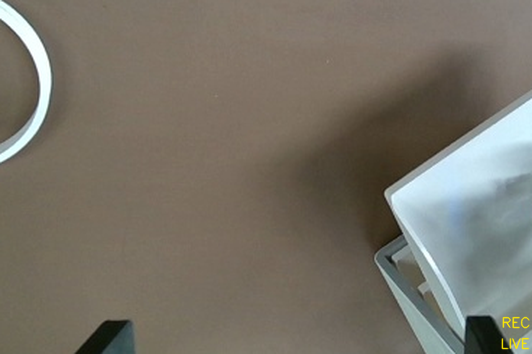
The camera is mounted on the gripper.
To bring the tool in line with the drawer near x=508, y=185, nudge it right.
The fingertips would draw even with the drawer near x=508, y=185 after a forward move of 373 mm.
